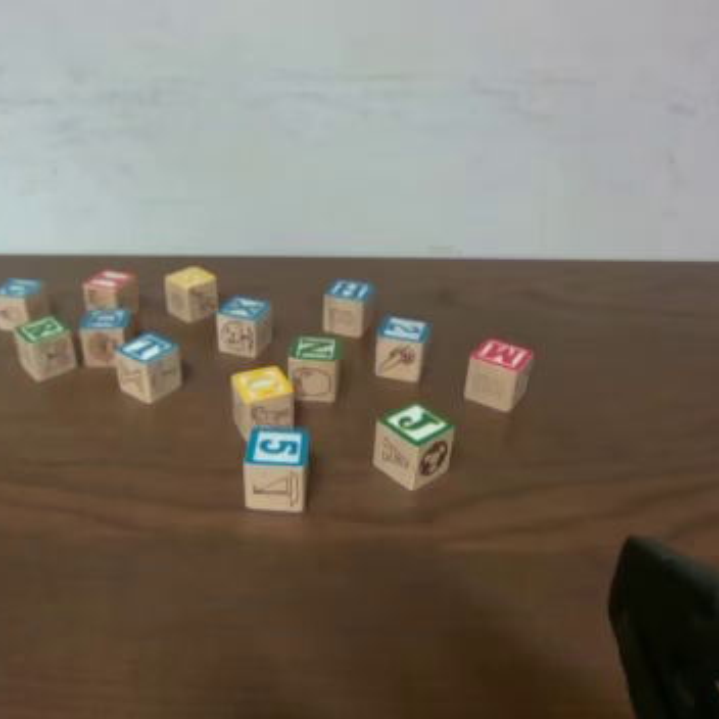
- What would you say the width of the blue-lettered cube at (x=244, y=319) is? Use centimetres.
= 3.7
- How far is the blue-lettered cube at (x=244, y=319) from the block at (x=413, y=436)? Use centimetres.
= 15.9
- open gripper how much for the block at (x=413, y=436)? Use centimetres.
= 4.4
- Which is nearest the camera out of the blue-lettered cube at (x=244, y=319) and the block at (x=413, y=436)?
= block
